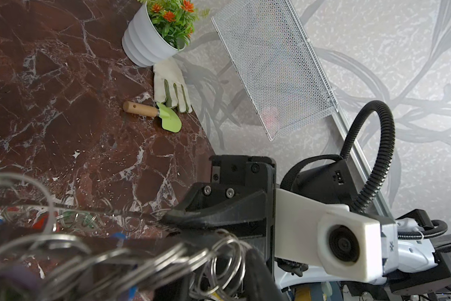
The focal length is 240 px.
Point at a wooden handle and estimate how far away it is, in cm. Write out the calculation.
Position in the image: (131, 107)
Edge pixels: (123, 105), (158, 114)
Span in pixels = √((158 − 123)² + (114 − 105)²) = 36 px
Physical span ≈ 8.3 cm
Distance from the camera = focal length × physical span / span in pixels = 240 × 8.3 / 36 = 55.3 cm
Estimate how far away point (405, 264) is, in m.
0.351
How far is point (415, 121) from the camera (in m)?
0.599
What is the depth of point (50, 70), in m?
0.419
